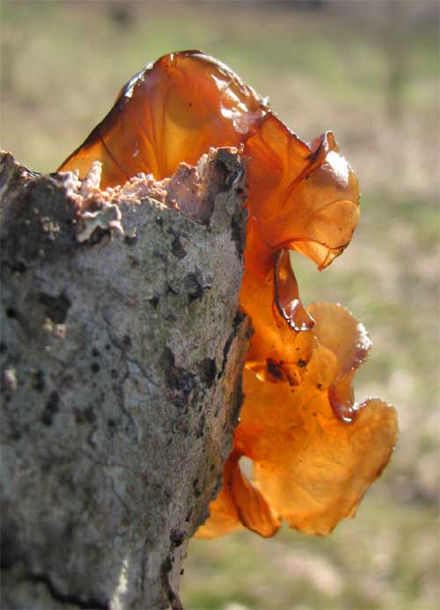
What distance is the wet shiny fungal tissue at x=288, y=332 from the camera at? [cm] 15.5 centimetres
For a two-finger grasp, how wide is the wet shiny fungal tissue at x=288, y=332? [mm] 33 millimetres
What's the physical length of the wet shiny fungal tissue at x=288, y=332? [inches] 2.4 inches
